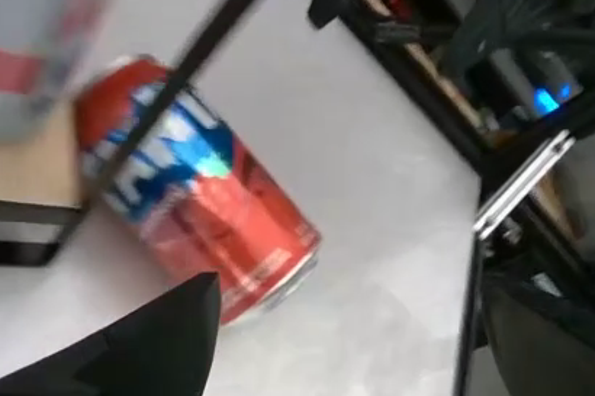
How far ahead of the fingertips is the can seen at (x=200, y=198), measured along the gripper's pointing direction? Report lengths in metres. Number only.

0.085

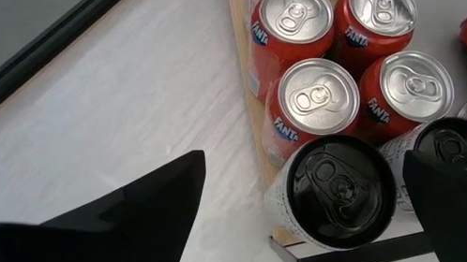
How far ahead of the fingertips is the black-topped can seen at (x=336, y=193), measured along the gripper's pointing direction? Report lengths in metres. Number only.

0.028

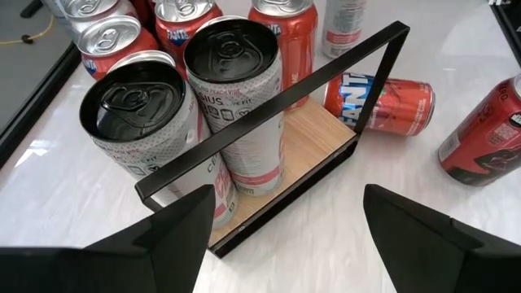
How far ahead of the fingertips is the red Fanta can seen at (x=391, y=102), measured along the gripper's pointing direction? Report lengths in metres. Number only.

0.200

